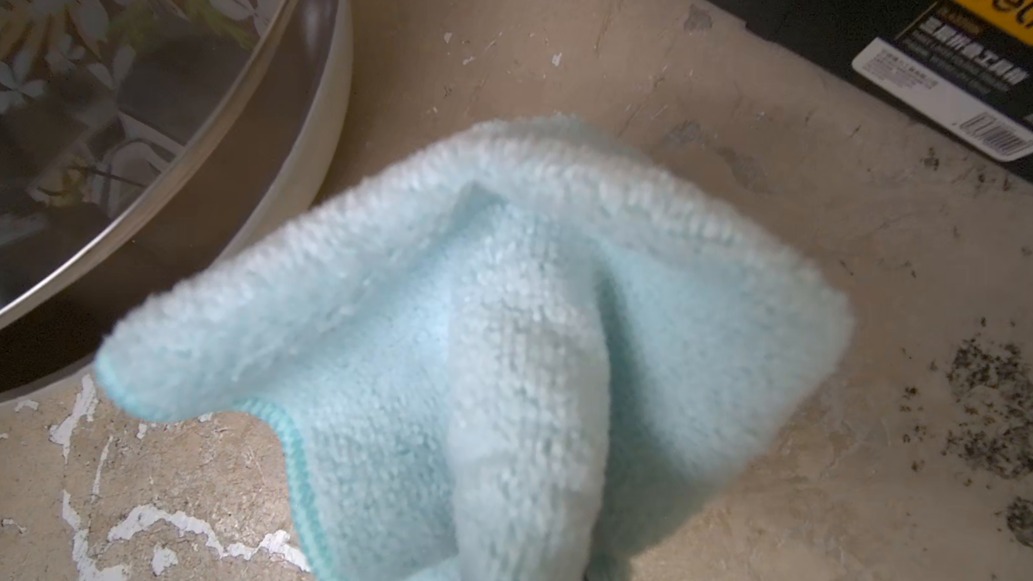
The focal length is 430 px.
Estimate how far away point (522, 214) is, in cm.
6.6
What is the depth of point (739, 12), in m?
0.242
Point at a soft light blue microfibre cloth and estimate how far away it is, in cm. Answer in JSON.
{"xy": [523, 342], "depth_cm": 6.5}
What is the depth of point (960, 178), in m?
0.220
